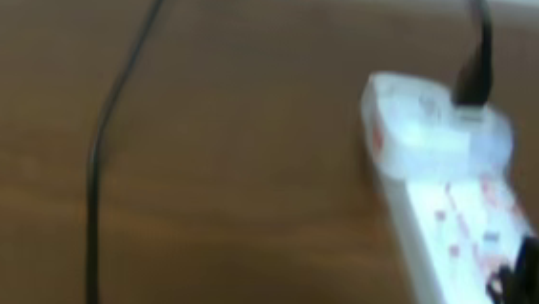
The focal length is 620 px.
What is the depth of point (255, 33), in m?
0.49
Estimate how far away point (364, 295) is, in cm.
29.0
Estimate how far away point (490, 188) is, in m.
0.32
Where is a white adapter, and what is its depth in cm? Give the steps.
Location: (438, 144)
Endpoints: (403, 255), (531, 231)
Size in pixels = sqrt((531 - 403)^2 + (255 - 231)^2) = 130 px
True size ≈ 6.2 cm
Distance from the camera = focal length * true size / size in pixels = 620 * 6.2 / 130 = 29.6 cm
